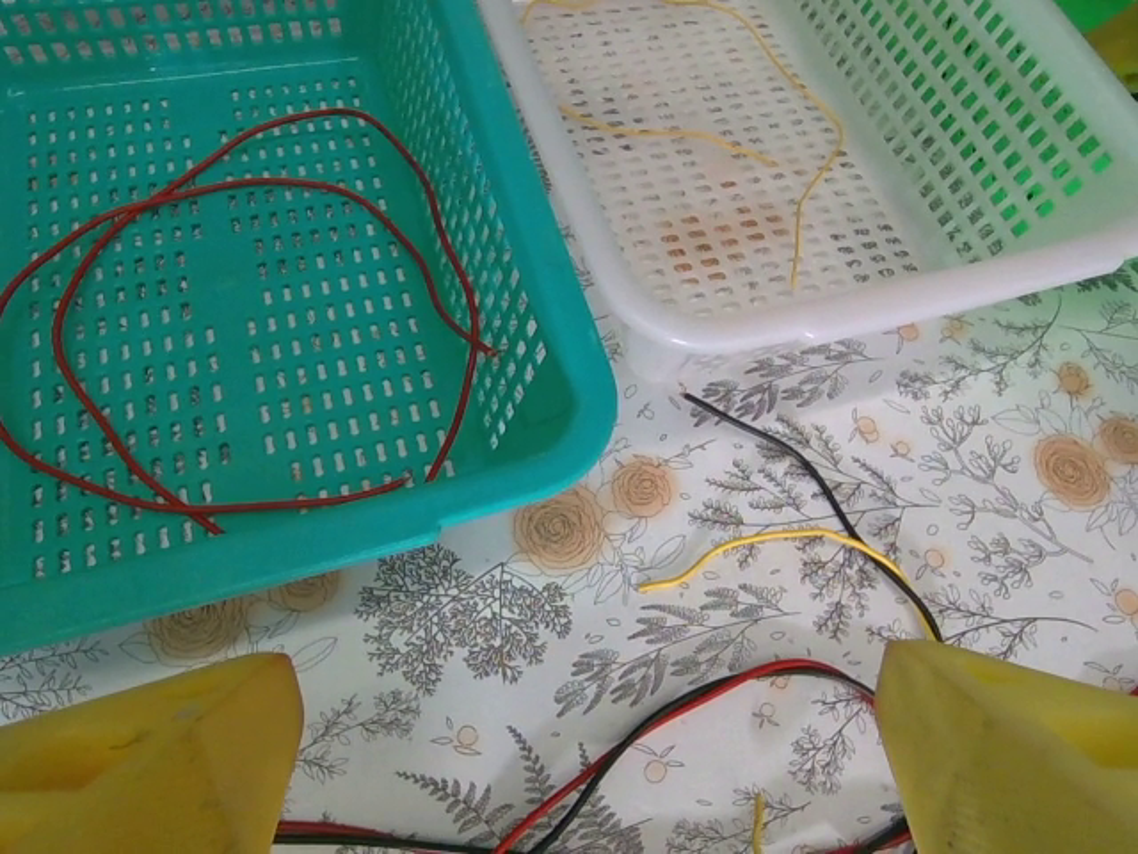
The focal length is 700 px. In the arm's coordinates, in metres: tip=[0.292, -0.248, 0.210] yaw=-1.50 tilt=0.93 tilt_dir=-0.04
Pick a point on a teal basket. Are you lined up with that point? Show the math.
Teal basket: at (258, 338)
Going straight down, the gripper lands at: (514, 747)
Gap right in the picture ≈ -0.123 m
Gap up in the picture ≈ 0.171 m
Picture right, in the arm's axes = (cos(yaw), sin(yaw)) = (cos(-1.50), sin(-1.50)) = (0.071, -0.997)
Picture up, in the arm's axes = (-sin(yaw), cos(yaw)) = (0.997, 0.071)
Move = gap right * picture right + gap up * picture up = -0.123 * (0.071, -0.997) + 0.171 * (0.997, 0.071) = (0.162, 0.135) m
Goal = tip + move = (0.292, -0.248) + (0.162, 0.135) = (0.454, -0.113) m
Distance to move = sqrt(0.162^2 + 0.135^2) = 0.211 m
Lined up (within 0.02 m)? 0.211 >= 0.02, so no
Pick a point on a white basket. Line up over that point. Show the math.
White basket: at (982, 187)
Going straight down, the gripper lands at: (514, 747)
Gap right in the picture ≈ 0.229 m
Gap up in the picture ≈ 0.255 m
Picture right, in the arm's axes = (cos(yaw), sin(yaw)) = (cos(-1.50), sin(-1.50)) = (0.071, -0.997)
Picture up, in the arm's axes = (-sin(yaw), cos(yaw)) = (0.997, 0.071)
Move = gap right * picture right + gap up * picture up = 0.229 * (0.071, -0.997) + 0.255 * (0.997, 0.071) = (0.270, -0.210) m
Goal = tip + move = (0.292, -0.248) + (0.270, -0.210) = (0.562, -0.458) m
Distance to move = sqrt(0.270^2 + (-0.210)^2) = 0.342 m
Lined up already (within 0.02 m)? 0.342 >= 0.02, so no
